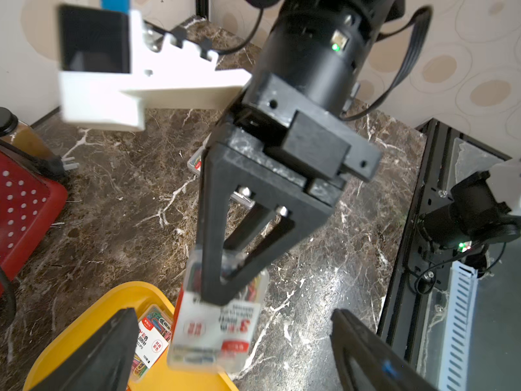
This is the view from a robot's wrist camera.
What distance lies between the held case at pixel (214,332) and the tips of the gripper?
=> 5 cm
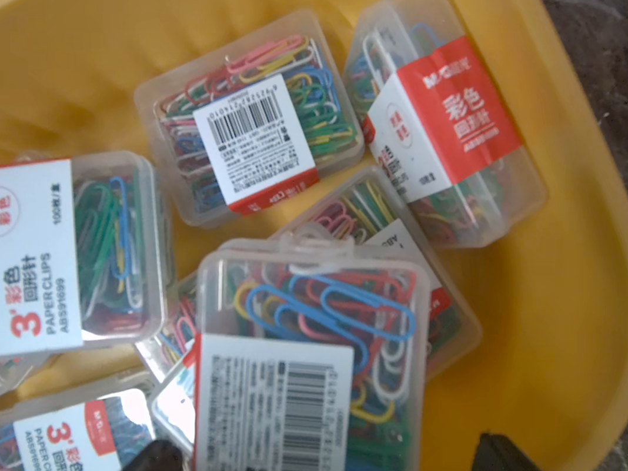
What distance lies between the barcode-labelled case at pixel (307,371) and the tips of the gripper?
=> 3 cm
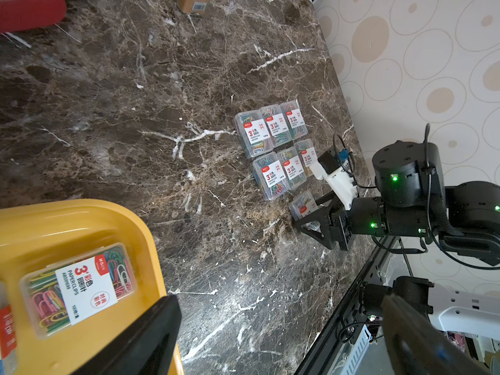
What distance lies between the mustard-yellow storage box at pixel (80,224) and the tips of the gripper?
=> 22 cm
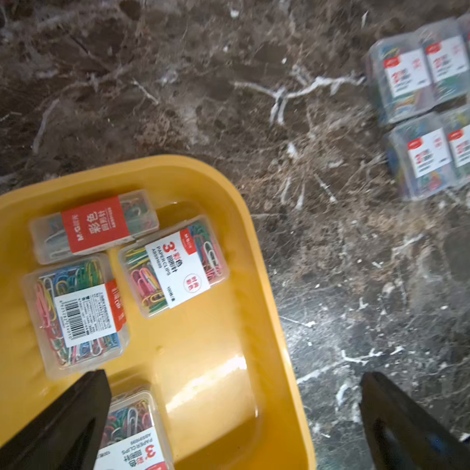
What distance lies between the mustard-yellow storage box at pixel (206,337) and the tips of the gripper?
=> 13 cm
